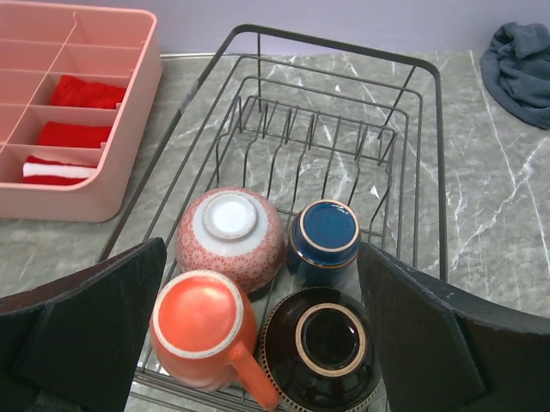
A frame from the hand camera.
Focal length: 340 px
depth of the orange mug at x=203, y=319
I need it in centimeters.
I'd estimate 21.3 centimeters.
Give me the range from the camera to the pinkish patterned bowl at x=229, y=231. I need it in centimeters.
Roughly 29.9 centimeters.
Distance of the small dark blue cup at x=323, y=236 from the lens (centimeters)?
Approximately 27.7 centimeters.
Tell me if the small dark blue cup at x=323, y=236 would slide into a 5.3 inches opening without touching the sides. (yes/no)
yes
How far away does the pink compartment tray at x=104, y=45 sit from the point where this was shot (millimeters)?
486 millimeters.
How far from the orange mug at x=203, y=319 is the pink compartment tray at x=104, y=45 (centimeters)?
They're about 46.0 centimeters apart.
